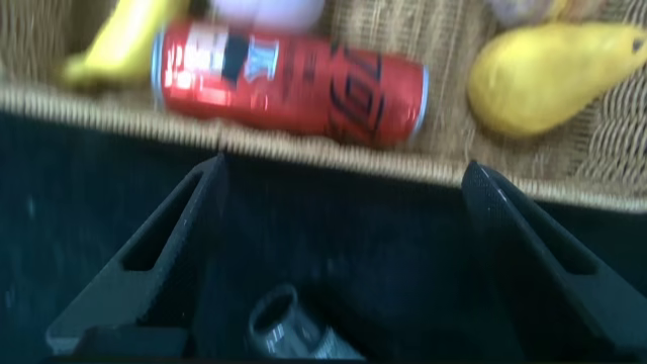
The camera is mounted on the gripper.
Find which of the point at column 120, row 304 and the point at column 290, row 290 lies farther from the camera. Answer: The point at column 290, row 290.
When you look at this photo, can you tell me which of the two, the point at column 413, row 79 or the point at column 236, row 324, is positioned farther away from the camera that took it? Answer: The point at column 236, row 324.
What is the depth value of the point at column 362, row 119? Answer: About 18.4 centimeters.
